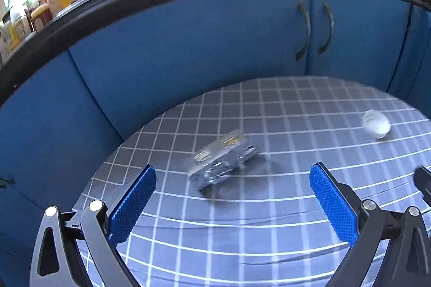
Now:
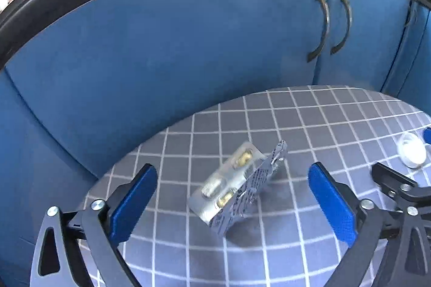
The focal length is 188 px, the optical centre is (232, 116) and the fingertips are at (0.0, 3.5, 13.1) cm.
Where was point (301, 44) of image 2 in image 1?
[288, 45]
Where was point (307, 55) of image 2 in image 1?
[295, 55]
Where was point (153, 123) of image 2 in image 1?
[169, 98]
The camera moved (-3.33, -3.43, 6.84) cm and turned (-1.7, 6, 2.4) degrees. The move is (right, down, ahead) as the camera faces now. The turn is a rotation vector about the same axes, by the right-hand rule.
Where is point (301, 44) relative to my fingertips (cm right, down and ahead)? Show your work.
Same point in image 1: (288, 45)
Lens distortion: too large to triangulate
Depth ~ 21.7 cm
Right of the camera ~ 8.9 cm
Down from the camera ~ -9.2 cm
Offset = (right, down, depth) - fingertips = (8.9, -9.2, 21.7) - (0.0, 3.5, 13.1) = (8.9, -12.7, 8.6) cm
Between the fingers? no
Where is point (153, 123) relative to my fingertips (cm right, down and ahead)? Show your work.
Same point in image 1: (169, 98)
Lens distortion: small
Corrected for the turn = (169, 98) rotated by (1.7, -6, -2.4) degrees = (145, 95)
Shift in y = 95 - 123 = -28 px
Pixels from centre = 95 - 116 = -21 px
Depth = (focal length * move down - pixels from centre * move ahead) / shift = (188 * (-3.43) - (-21) * 6.84) / (-28) = (-644.84 - (-143.64)) / (-28) = -501.2 / (-28) = 17.9 cm
Right of the camera ~ -8.0 cm
Down from the camera ~ 0.7 cm
Offset = (right, down, depth) - fingertips = (-8.0, 0.7, 17.9) - (0.0, 3.5, 13.1) = (-8.0, -2.8, 4.8) cm
Between the fingers? no
